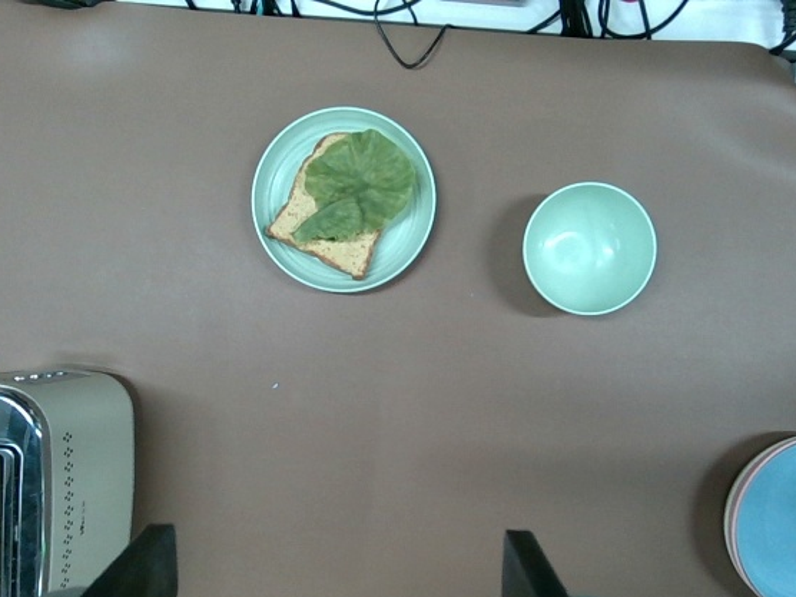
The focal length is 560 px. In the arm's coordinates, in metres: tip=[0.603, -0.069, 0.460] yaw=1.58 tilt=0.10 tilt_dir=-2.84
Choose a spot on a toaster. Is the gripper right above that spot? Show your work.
Toaster: pixel (32, 447)
Going straight down, the gripper lands at: (379, 407)
Error right in the image ~ -0.286 m
Error up in the image ~ -0.012 m
Image right, in the arm's axes = (cos(yaw), sin(yaw)) = (cos(1.58), sin(1.58)) = (-0.009, 1.000)
Image up, in the arm's axes = (-sin(yaw), cos(yaw)) = (-1.000, -0.009)
Move = error right * image right + error up * image up = -0.286 * (-0.009, 1.000) + (-0.012) * (-1.000, -0.009) = (0.015, -0.286) m
Goal = tip + move = (0.603, -0.069) + (0.015, -0.286) = (0.618, -0.355) m
Distance to move = sqrt(0.015**2 + (-0.286)**2) = 0.286 m
Lined up (within 0.02 m)? 0.286 >= 0.02, so no
